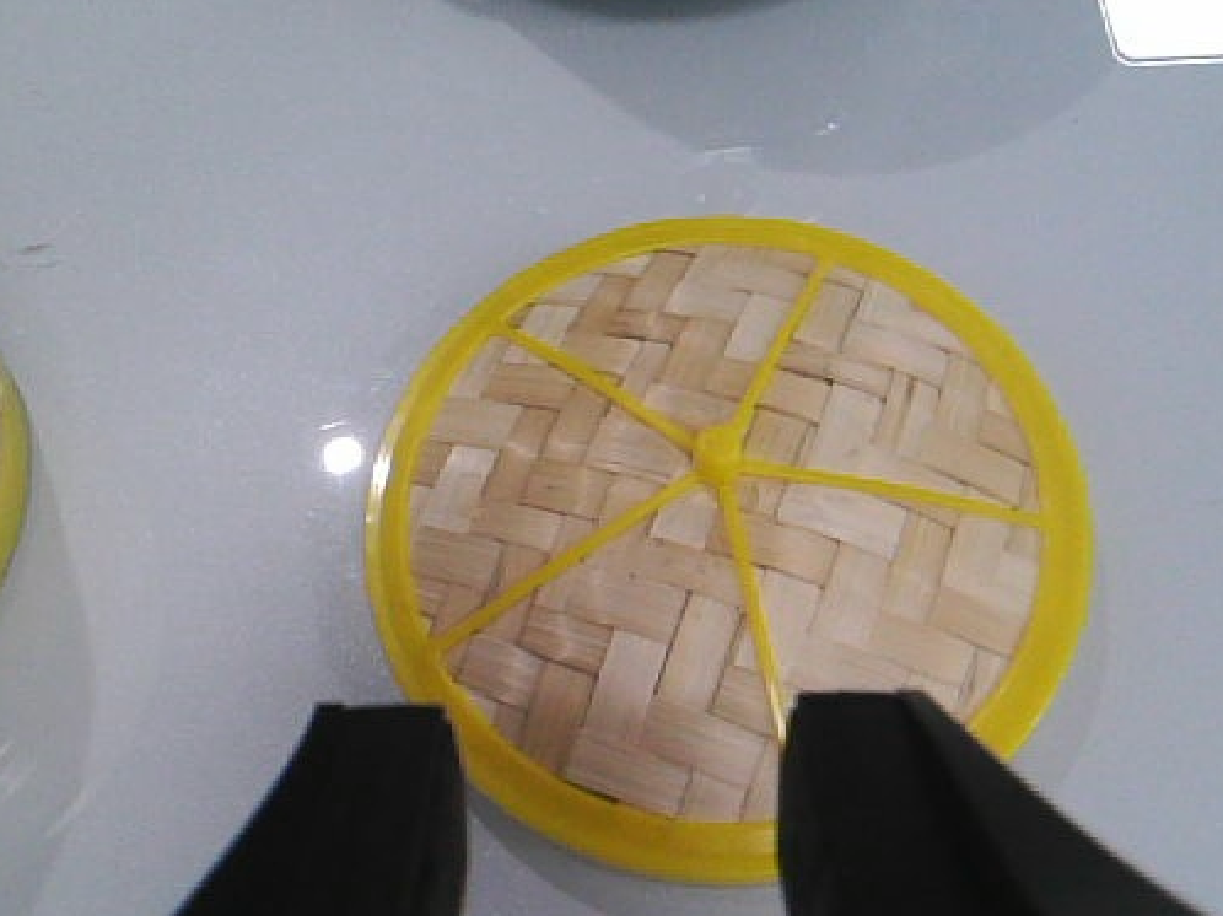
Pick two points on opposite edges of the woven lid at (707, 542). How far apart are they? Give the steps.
Actual size: about 21.7 cm
Endpoints: (414, 696), (1030, 373)
Size in the image = sqrt((1030 - 414)^2 + (696 - 373)^2) = 696 px
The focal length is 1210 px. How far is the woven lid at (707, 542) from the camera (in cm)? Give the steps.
Distance from the camera = focal length * actual size / size in the image = 1210 * 21.7 / 696 = 37.7 cm
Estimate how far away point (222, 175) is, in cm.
47.4
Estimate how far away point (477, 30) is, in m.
0.505
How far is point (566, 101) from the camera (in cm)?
48.3
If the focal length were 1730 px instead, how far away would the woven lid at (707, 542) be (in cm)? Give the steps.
Distance from the camera = focal length * actual size / size in the image = 1730 * 21.7 / 696 = 53.9 cm
